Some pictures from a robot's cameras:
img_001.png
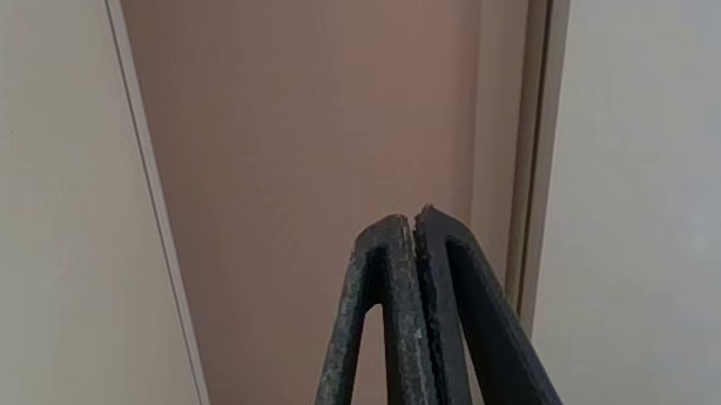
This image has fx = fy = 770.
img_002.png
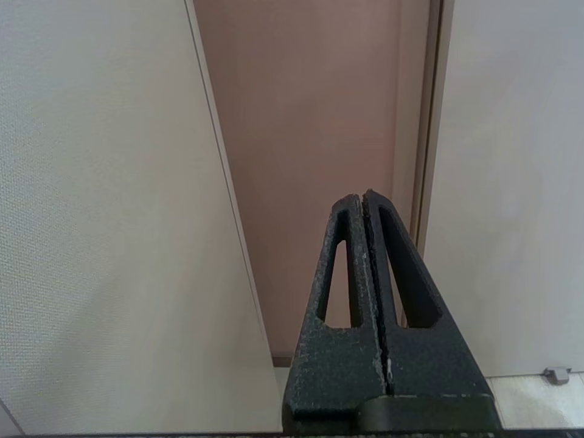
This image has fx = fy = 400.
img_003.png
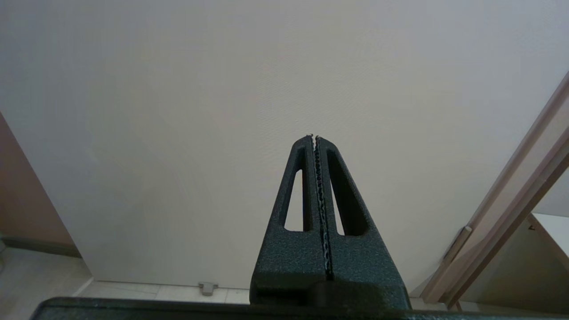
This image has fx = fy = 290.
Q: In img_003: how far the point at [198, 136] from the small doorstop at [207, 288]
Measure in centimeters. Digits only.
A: 47.8
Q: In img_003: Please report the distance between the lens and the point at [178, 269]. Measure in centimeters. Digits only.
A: 79.2
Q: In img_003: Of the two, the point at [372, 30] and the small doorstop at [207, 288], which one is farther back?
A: small doorstop at [207, 288]
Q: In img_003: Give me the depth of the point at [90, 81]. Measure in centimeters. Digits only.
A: 47.1
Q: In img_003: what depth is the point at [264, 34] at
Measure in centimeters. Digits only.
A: 41.1
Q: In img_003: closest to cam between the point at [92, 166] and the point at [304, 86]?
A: point at [304, 86]
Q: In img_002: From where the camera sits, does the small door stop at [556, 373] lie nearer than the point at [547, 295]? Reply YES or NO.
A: NO
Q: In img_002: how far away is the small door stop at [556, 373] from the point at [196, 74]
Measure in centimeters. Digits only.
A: 88.0
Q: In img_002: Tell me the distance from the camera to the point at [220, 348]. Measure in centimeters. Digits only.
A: 49.3
